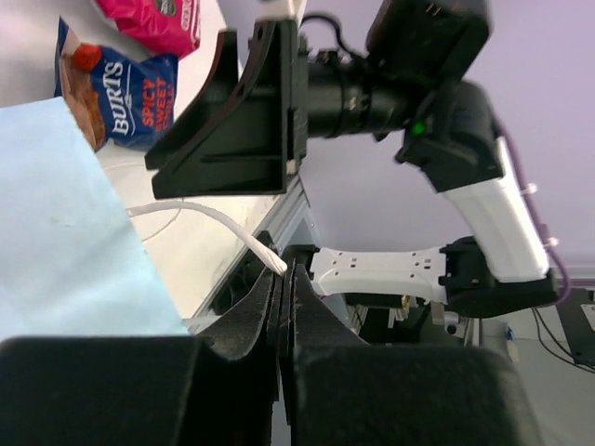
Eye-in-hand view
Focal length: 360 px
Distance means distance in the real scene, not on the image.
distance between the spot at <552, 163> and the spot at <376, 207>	35 cm
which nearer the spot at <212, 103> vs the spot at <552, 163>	The spot at <212, 103>
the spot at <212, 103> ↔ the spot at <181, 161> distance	8 cm
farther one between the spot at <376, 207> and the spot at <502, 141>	The spot at <376, 207>
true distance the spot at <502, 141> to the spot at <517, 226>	10 cm
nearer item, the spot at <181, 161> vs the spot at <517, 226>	The spot at <181, 161>
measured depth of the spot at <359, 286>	54 cm
